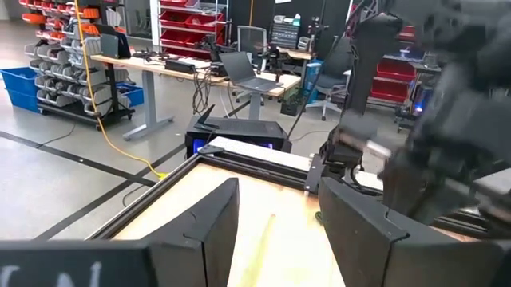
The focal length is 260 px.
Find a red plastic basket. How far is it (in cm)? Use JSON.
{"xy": [172, 18], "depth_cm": 511.4}
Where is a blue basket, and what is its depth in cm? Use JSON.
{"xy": [18, 76], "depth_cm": 293.1}
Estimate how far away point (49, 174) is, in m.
2.023
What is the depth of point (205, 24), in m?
4.887
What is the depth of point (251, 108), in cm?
223.6
